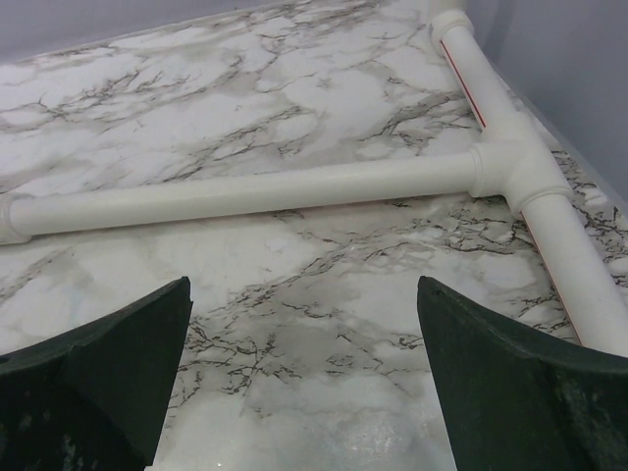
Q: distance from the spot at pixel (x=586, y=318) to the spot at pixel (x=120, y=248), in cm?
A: 27.4 centimeters
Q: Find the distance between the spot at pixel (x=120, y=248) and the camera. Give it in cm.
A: 25.6 centimeters
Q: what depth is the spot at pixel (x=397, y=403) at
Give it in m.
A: 0.188 meters
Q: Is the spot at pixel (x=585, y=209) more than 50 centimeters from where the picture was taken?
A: nope
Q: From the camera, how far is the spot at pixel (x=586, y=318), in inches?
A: 7.3 inches
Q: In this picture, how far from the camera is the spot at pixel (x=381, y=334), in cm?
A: 20.9 centimeters
